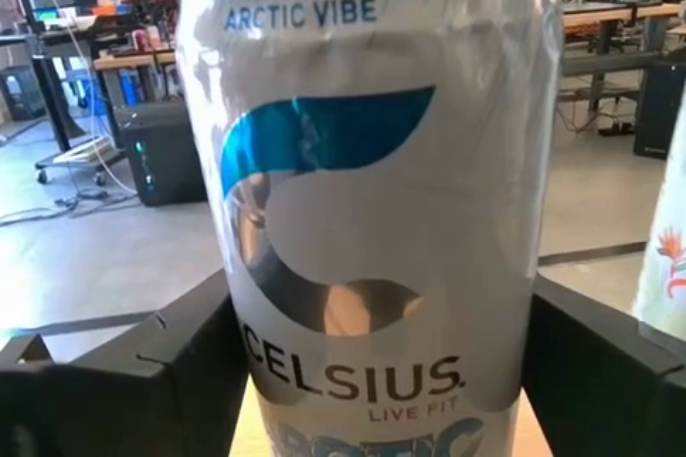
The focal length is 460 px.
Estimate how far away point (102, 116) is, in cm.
359.9
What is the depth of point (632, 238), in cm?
213.2
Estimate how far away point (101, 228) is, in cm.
252.7
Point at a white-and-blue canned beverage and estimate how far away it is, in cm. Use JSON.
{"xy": [370, 55], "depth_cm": 5.1}
